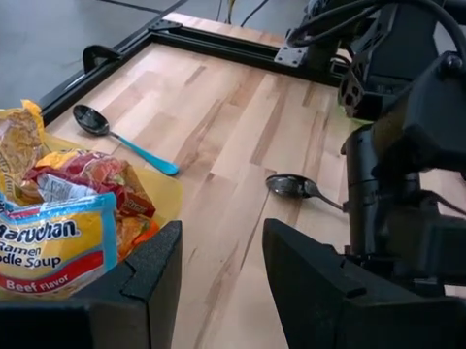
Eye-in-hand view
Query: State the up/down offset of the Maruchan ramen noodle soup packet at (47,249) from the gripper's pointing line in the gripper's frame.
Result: 80 mm down.
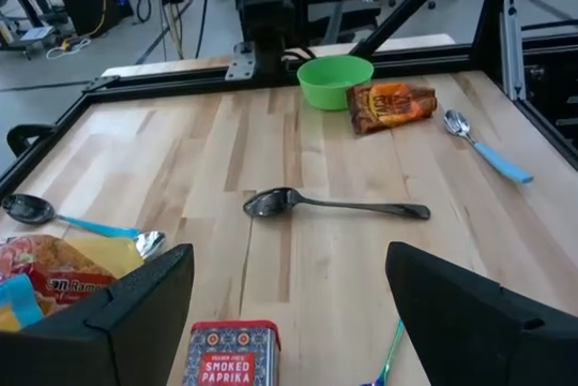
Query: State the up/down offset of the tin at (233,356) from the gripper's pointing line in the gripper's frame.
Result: 126 mm down.
